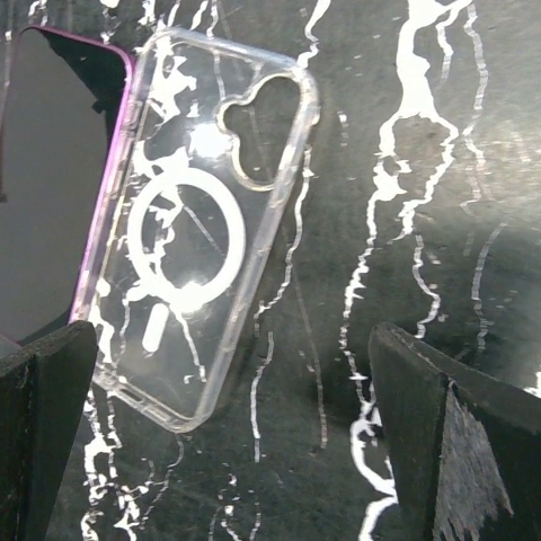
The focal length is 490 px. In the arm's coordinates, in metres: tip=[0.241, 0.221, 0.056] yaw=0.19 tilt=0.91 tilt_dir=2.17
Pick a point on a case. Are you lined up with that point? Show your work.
Case: pixel (189, 228)
Where the gripper would land if lowered straight down: (284, 315)
Offset right in the picture: about -0.041 m
Offset up in the picture: about 0.034 m
Picture right, in the arm's axes = (cos(yaw), sin(yaw)) = (cos(0.19), sin(0.19)) = (0.982, 0.189)
Picture up, in the arm's axes = (-sin(yaw), cos(yaw)) = (-0.189, 0.982)
Move = offset right * picture right + offset up * picture up = -0.041 * (0.982, 0.189) + 0.034 * (-0.189, 0.982) = (-0.047, 0.026) m
Target = tip + move = (0.241, 0.221) + (-0.047, 0.026) = (0.194, 0.247) m
Length of the move = sqrt((-0.047)^2 + 0.026^2) = 0.054 m
Lined up (within 0.02 m)? 0.054 >= 0.02, so no
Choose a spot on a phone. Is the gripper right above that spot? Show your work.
Phone: pixel (60, 141)
Where the gripper would land if lowered straight down: (284, 315)
Offset right in the picture: about -0.106 m
Offset up in the picture: about 0.074 m
Picture right, in the arm's axes = (cos(yaw), sin(yaw)) = (cos(0.19), sin(0.19)) = (0.982, 0.189)
Picture up, in the arm's axes = (-sin(yaw), cos(yaw)) = (-0.189, 0.982)
Move = offset right * picture right + offset up * picture up = -0.106 * (0.982, 0.189) + 0.074 * (-0.189, 0.982) = (-0.118, 0.053) m
Target = tip + move = (0.241, 0.221) + (-0.118, 0.053) = (0.123, 0.274) m
Length of the move = sqrt((-0.118)^2 + 0.053^2) = 0.129 m
Lined up (within 0.02 m)? 0.129 >= 0.02, so no
